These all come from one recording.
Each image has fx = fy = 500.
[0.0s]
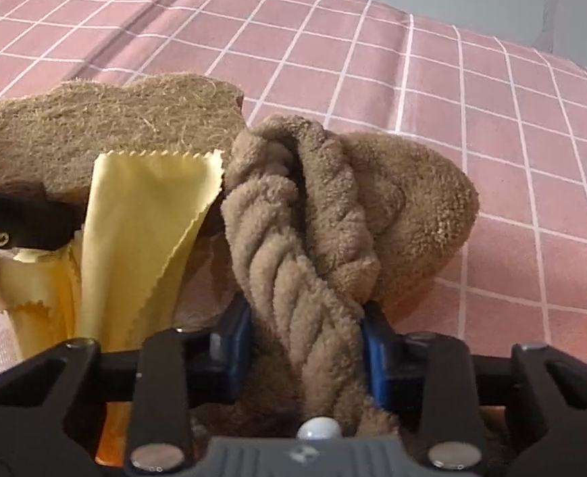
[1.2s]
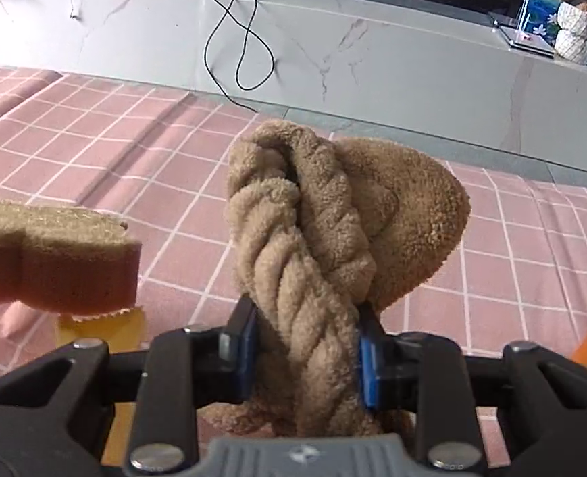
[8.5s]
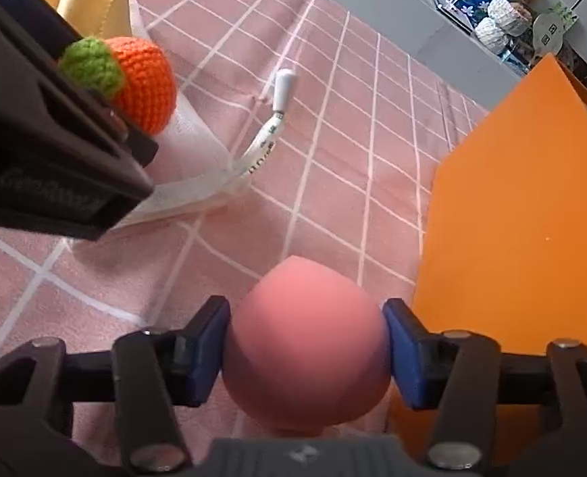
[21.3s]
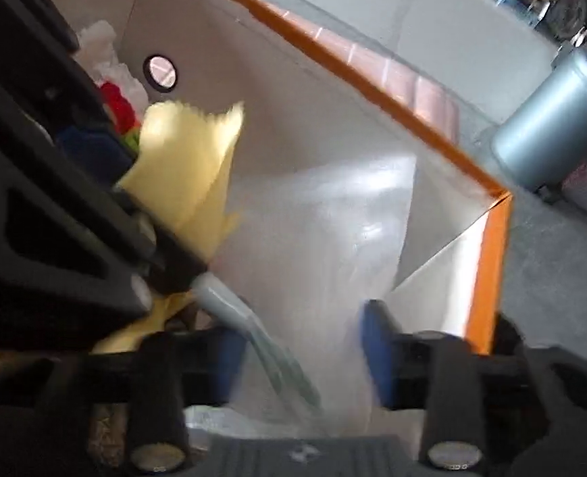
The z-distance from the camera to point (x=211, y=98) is 24.4 cm.
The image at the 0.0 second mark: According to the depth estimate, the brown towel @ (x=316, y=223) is 12.9 cm from the camera.
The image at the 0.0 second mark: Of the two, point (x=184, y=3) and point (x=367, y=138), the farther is point (x=184, y=3).
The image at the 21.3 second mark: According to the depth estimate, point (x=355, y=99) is 21.8 cm from the camera.
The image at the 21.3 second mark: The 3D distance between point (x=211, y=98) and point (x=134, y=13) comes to 6.0 cm.
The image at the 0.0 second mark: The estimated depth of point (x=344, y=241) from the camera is 12.4 cm.
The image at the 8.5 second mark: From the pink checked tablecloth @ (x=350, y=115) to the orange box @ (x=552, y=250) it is 19.7 cm.
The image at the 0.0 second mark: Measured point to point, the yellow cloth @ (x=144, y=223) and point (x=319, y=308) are 6.8 cm apart.
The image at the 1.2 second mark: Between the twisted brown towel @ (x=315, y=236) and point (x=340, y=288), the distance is 1.6 cm.
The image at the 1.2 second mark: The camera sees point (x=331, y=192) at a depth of 13.7 cm.
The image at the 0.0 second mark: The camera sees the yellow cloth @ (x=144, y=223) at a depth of 14.9 cm.
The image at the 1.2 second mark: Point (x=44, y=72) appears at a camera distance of 50.2 cm.
